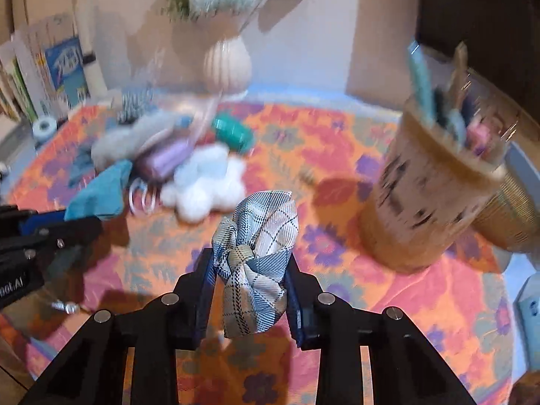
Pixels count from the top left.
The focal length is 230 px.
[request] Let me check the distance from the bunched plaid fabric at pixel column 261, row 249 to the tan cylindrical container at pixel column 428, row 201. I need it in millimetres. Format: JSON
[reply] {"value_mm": 109}
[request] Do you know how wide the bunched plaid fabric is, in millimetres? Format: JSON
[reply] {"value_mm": 34}
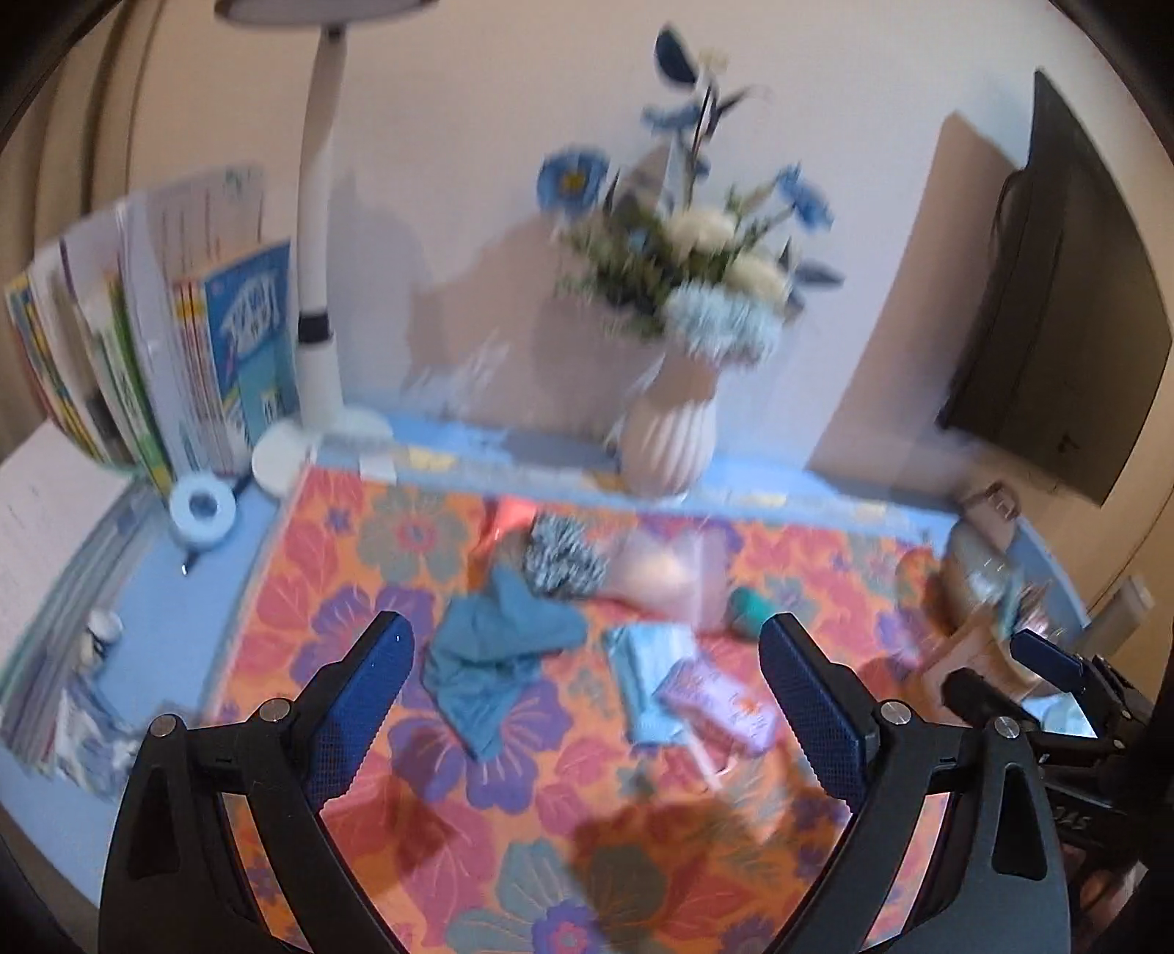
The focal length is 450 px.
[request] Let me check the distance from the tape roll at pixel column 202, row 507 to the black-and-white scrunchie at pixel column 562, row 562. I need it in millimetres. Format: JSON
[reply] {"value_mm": 317}
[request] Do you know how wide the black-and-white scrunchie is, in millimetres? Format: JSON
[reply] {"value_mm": 58}
